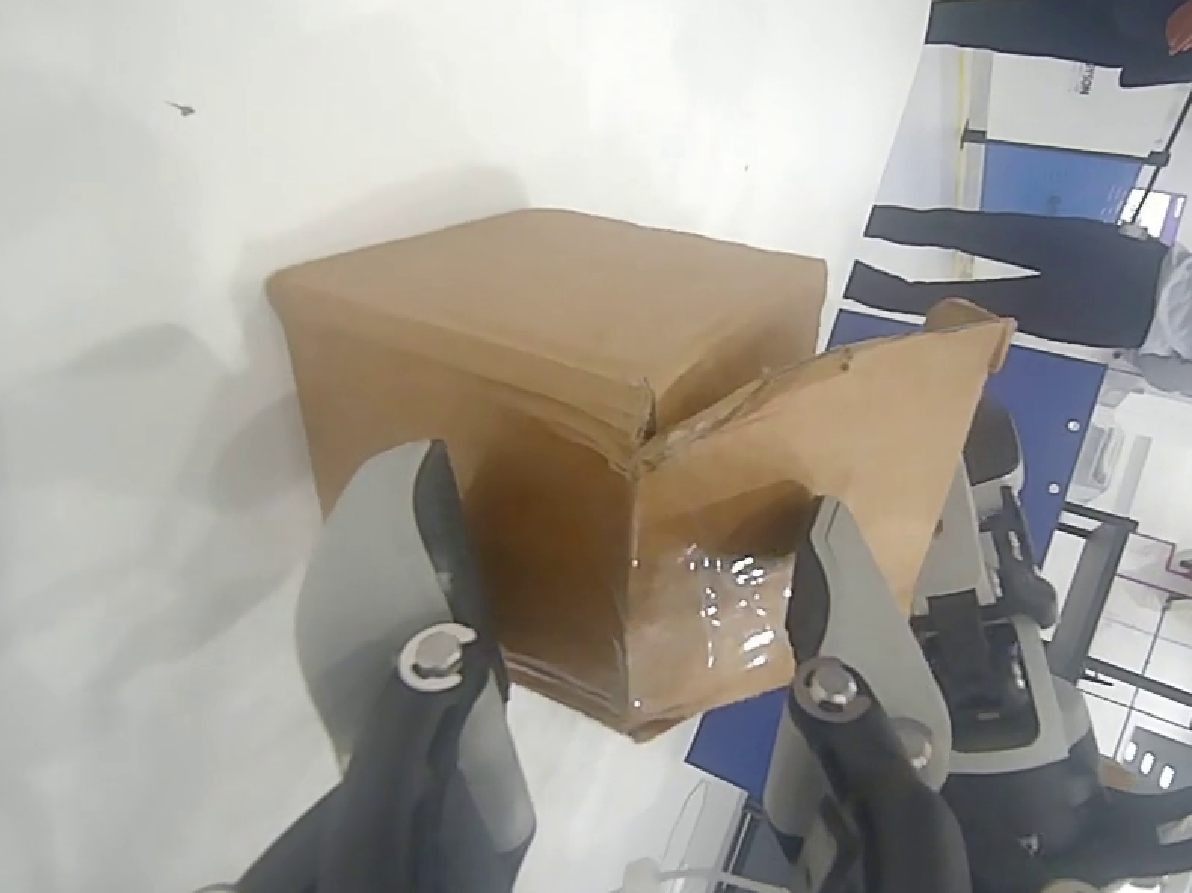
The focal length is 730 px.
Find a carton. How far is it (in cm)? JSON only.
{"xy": [566, 373], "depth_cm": 10.6}
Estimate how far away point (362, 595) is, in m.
0.096
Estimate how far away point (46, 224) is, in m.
0.096
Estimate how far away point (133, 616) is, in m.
0.125
